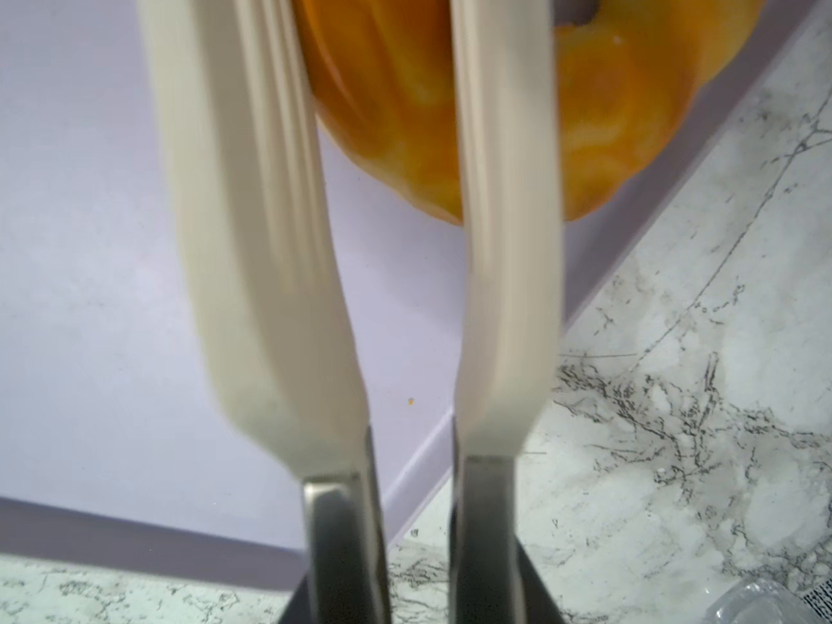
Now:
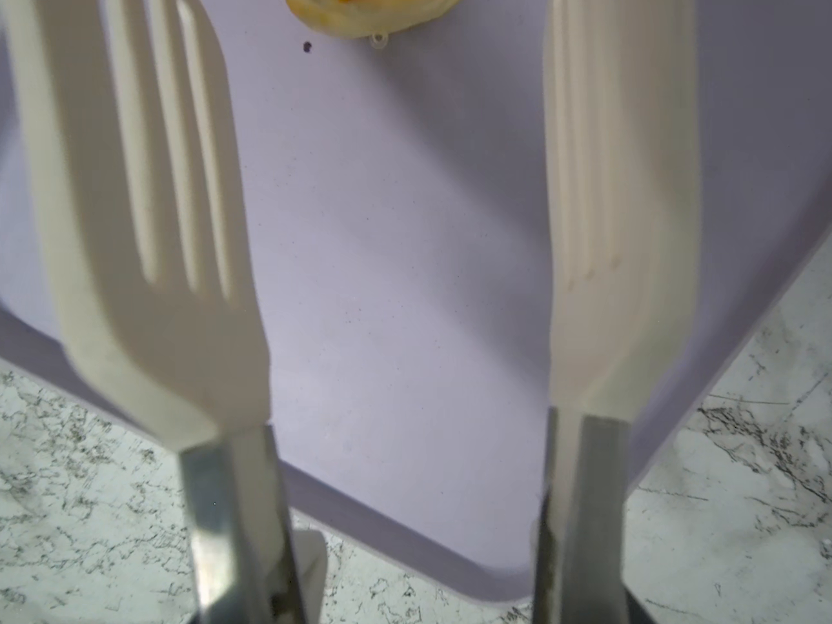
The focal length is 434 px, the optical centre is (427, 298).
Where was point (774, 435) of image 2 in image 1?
[618, 386]
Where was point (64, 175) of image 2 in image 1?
moved
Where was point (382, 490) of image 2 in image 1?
[147, 501]
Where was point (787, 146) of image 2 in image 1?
hidden
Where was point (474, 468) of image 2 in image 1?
[266, 463]
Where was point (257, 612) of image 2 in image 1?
on the gripper
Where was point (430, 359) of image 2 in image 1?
[167, 351]
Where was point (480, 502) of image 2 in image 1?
[281, 495]
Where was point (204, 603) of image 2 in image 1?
moved
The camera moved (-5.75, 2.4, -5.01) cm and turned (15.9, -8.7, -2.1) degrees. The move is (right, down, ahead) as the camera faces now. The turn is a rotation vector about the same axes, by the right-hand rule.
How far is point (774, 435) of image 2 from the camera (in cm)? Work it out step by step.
Match in image 1: (618, 386)
Lens distortion: small, but non-square pixels can throw off triangulation
Estimated depth ~ 19.8 cm
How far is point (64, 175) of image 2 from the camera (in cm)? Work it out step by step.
Match in image 1: it moved, so can't triangulate
Estimated depth ~ 5.3 cm
